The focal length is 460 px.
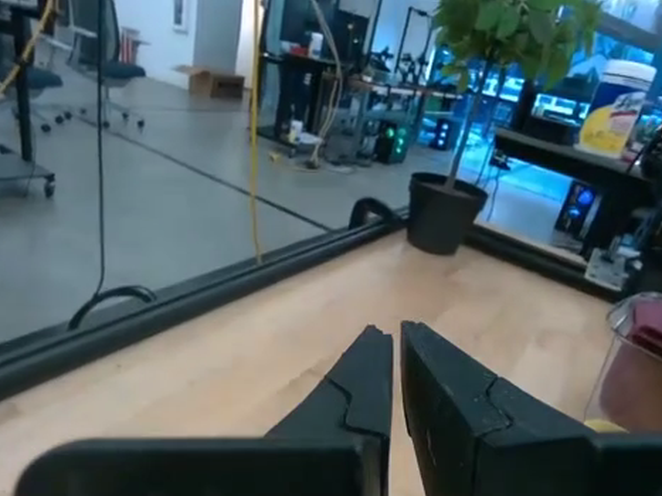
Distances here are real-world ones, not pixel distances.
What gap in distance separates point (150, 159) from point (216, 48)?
2.696 metres

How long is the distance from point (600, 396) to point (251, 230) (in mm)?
2681

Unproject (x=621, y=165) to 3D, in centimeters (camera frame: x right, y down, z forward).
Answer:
(67.5, -19.3, 103.5)

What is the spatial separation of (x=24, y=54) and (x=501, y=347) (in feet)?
9.419

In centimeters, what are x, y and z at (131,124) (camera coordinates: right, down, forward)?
(-203.4, -126.3, 476.2)

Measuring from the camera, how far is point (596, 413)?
37.9cm

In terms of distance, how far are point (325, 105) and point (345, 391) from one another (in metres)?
5.304

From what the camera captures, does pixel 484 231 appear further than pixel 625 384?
Yes

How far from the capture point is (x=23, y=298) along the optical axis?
6.076ft

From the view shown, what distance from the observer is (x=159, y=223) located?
2757 millimetres

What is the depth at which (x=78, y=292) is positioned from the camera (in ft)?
6.443

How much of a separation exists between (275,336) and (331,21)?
4985 millimetres

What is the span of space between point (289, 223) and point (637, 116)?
2.360 metres

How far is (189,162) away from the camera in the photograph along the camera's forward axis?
157.17 inches

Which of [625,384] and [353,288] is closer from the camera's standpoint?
[625,384]

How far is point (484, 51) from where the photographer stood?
1.971ft

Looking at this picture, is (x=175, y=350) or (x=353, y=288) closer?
(x=175, y=350)

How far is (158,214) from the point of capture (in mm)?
2885

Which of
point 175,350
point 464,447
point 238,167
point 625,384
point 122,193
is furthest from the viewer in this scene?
point 238,167

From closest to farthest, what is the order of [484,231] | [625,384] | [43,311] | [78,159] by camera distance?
[625,384], [484,231], [43,311], [78,159]

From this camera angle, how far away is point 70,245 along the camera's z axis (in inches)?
91.44

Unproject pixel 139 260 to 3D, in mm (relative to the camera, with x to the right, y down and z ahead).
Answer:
(-950, 61, 2318)

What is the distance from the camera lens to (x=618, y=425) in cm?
35.5
